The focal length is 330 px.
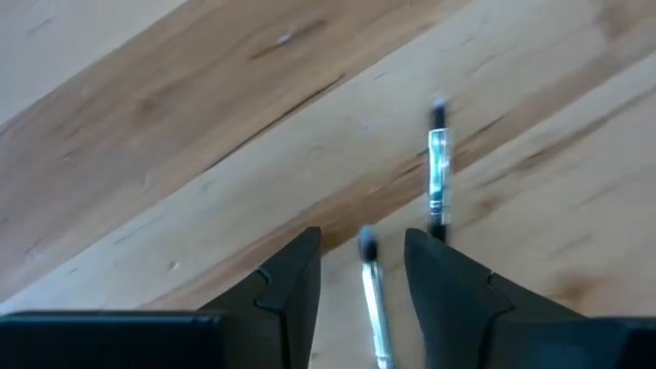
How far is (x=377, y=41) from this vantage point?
0.100 m

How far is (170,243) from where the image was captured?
106 mm

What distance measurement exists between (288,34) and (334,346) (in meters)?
0.105

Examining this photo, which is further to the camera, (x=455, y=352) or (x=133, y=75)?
(x=133, y=75)

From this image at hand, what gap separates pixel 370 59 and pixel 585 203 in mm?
90

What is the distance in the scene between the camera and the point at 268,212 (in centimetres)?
10.7

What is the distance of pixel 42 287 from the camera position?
0.346 feet

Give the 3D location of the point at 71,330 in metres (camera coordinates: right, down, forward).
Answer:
(-0.027, 0.015, 0.034)

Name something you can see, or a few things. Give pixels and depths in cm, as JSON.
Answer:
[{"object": "brush", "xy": [371, 297], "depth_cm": 11.5}]

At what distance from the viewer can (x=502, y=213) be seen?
0.113 metres

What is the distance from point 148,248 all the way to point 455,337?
0.305ft

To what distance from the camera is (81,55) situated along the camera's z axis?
9.4 cm

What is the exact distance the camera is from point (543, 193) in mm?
113

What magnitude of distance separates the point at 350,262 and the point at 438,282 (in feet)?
0.137

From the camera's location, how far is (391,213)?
110mm

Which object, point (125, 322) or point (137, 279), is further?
point (137, 279)

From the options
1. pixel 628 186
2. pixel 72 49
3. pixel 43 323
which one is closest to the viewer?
pixel 43 323

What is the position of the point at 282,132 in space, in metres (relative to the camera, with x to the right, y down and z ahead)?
(-0.015, -0.017, 0.103)
